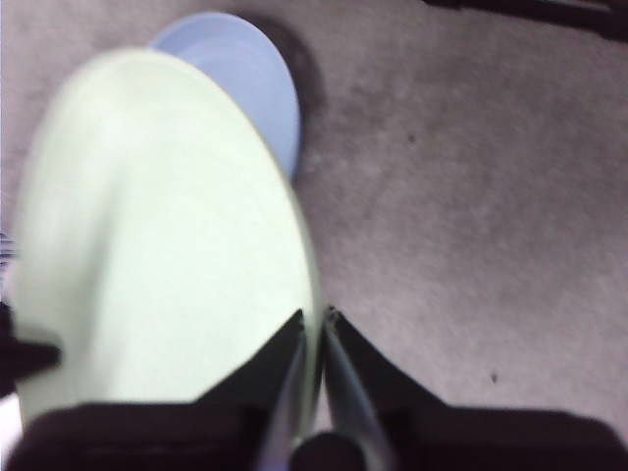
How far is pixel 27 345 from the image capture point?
20.6 centimetres

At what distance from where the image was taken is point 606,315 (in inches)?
10.26

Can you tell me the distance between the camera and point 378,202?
12.74 inches

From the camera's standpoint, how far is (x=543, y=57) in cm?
27.4

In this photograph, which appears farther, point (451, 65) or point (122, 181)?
point (451, 65)

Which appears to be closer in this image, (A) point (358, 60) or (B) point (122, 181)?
(B) point (122, 181)

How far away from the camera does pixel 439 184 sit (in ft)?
0.996

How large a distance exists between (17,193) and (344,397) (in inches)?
22.70

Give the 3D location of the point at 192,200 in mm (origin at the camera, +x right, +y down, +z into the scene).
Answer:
(-48, -13, 166)

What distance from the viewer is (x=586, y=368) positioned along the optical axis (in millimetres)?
265

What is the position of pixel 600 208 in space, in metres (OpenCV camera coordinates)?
(0.164, -0.015, 0.262)

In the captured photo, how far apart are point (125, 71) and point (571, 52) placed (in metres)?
0.251

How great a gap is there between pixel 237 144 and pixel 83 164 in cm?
8.7

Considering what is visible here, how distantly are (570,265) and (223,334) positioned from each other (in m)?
0.215

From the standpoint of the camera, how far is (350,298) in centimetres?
33.4

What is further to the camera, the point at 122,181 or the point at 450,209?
the point at 450,209

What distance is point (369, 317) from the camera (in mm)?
327

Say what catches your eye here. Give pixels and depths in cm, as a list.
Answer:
- plate (158, 236): 17.9 cm
